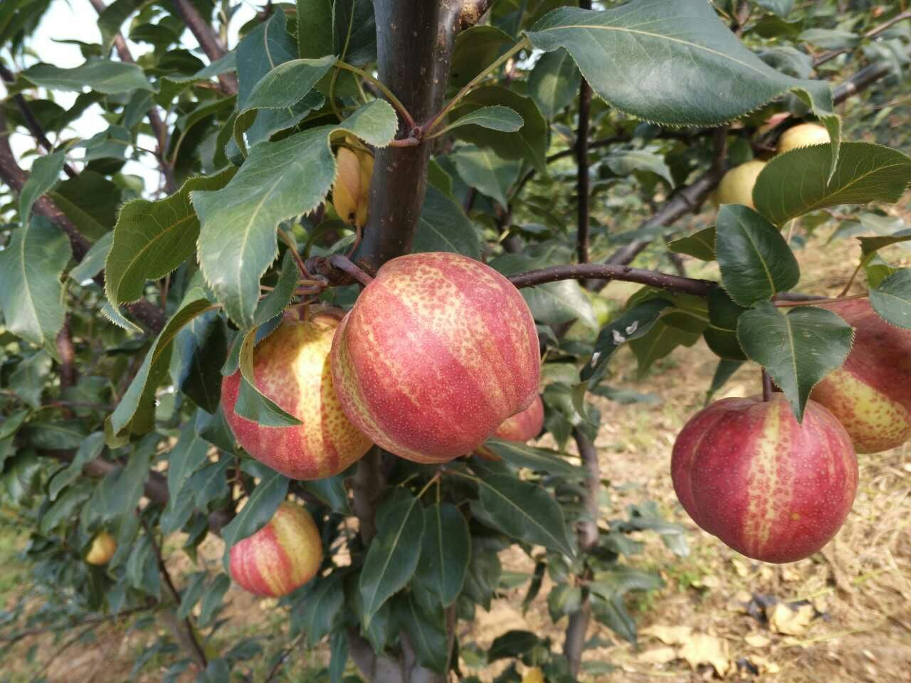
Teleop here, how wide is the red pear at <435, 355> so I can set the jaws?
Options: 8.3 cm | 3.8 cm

8.3 cm

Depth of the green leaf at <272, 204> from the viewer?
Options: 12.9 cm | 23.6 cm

23.6 cm

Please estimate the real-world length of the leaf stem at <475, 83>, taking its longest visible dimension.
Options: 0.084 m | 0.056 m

0.056 m

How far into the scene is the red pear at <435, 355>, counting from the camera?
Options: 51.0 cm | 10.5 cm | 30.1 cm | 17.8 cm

30.1 cm

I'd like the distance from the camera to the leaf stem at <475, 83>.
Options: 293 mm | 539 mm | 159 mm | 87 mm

293 mm

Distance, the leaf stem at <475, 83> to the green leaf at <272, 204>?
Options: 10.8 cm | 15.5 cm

10.8 cm

